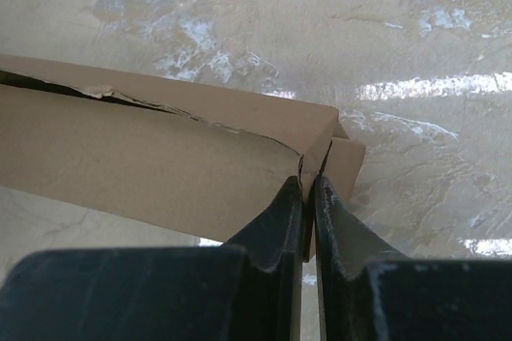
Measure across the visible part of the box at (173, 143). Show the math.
Physical size ≈ 6.4 cm
Edges: (160, 226), (184, 82)
Size in pixels = √((184 - 160)² + (226 - 82)²) = 146 px
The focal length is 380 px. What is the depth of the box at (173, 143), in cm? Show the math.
Depth = focal length × physical size / size in pixels = 380 × 6.4 / 146 = 16.7 cm
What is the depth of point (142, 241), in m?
0.268
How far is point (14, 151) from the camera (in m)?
0.183
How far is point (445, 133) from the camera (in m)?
0.222
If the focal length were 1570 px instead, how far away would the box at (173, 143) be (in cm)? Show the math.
Depth = focal length × physical size / size in pixels = 1570 × 6.4 / 146 = 68.8 cm
